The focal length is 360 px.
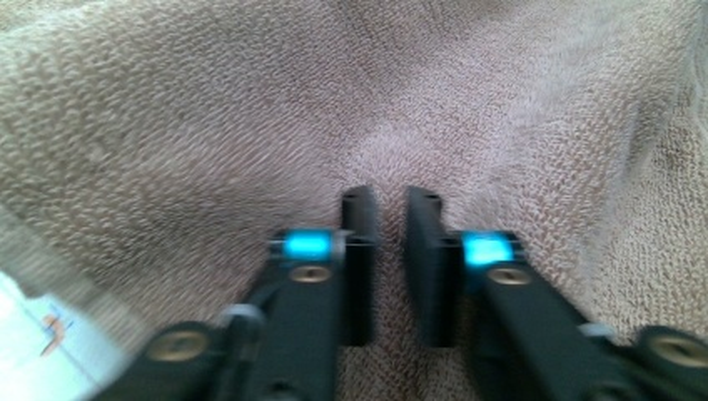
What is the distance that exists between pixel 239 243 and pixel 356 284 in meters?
0.04

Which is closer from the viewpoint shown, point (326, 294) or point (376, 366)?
point (326, 294)

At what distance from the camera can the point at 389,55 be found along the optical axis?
6.19 inches

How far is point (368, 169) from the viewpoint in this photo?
0.399 feet

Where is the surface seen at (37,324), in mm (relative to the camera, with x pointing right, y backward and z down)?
(-85, -97, 33)

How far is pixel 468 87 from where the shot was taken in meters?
0.15

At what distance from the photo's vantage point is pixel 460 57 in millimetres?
163

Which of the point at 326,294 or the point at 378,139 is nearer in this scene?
the point at 326,294

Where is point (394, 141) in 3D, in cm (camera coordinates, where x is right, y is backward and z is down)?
(1.5, -13.1, -2.2)

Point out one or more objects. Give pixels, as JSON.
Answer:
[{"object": "towel", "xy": [207, 107]}]

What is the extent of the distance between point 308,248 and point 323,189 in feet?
0.12

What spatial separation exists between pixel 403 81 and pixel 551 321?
0.12 metres

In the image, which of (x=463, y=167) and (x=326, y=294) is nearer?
(x=326, y=294)

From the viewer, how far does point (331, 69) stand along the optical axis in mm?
144

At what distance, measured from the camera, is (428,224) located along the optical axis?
0.280 ft

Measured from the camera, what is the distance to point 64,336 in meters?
0.10

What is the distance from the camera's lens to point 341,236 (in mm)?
81

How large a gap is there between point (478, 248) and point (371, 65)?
0.10 metres
